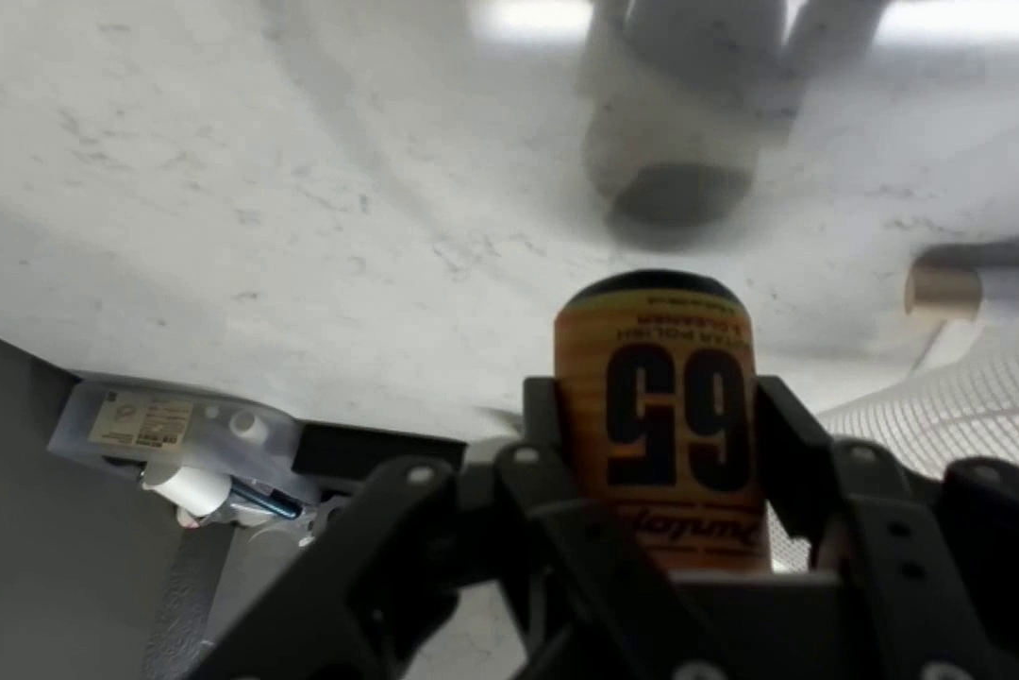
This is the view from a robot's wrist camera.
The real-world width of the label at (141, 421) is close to 3.3 centimeters.
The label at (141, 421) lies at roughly 43.0 centimeters from the camera.
